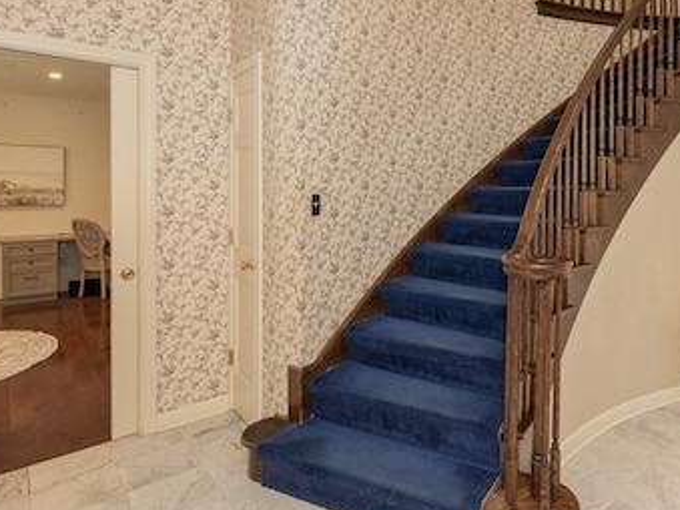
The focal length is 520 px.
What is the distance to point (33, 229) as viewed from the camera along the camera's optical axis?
742cm

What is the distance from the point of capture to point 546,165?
221 centimetres

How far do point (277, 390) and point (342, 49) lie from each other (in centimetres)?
193

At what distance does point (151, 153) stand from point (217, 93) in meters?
0.52

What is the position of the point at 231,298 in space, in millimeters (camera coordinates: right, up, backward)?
(-614, -240, -3468)

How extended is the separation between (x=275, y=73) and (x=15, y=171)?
566 centimetres

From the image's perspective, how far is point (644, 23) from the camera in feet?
11.3

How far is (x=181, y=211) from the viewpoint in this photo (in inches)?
129

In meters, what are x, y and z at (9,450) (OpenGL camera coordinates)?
(-1.65, -0.98, -3.31)

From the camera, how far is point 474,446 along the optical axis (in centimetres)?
234

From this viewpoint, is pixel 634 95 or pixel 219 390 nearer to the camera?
pixel 634 95

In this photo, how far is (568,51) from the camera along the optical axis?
4.09 m

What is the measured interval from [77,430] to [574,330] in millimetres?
2850

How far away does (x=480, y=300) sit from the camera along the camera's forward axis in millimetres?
2822

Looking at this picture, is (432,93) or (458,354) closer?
(458,354)

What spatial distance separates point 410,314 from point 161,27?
2189 mm

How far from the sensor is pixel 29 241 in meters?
7.08

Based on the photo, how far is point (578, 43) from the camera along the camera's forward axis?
13.5 ft

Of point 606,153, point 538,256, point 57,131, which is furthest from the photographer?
point 57,131

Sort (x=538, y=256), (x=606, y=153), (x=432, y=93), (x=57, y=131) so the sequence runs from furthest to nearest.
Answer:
1. (x=57, y=131)
2. (x=432, y=93)
3. (x=606, y=153)
4. (x=538, y=256)

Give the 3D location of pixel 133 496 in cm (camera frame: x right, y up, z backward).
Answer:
(-86, -105, -274)

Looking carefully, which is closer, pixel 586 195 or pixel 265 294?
pixel 586 195

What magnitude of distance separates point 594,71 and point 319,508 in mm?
2437
